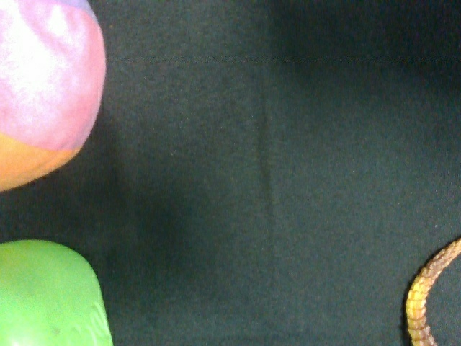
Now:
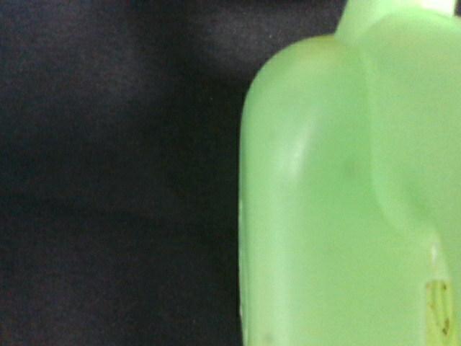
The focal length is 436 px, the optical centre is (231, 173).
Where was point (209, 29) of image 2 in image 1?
out of view
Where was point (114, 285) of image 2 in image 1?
out of view
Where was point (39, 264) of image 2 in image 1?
out of view
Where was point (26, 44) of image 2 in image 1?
out of view
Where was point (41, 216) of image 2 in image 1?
out of view
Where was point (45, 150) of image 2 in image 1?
out of view
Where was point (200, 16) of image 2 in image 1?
out of view
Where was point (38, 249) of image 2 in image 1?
out of view
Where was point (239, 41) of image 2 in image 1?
out of view
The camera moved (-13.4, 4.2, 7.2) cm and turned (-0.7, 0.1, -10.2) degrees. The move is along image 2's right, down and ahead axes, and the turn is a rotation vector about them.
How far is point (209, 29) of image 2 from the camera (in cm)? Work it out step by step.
In image 1: out of view, so can't triangulate
Depth by eye ~ 15.7 cm
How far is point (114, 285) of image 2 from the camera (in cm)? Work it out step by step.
In image 1: out of view, so can't triangulate
Depth by eye ~ 15.7 cm
